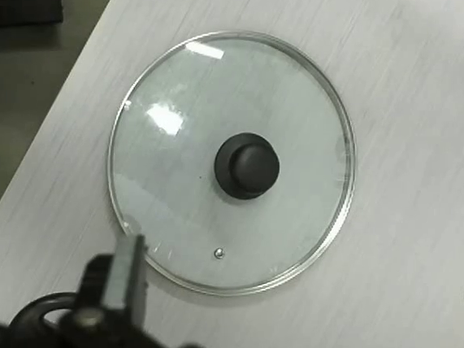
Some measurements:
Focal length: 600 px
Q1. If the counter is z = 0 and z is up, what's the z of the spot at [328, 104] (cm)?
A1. Approx. 0.0 centimetres.

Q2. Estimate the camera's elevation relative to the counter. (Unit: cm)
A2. Approx. 53.9 centimetres.

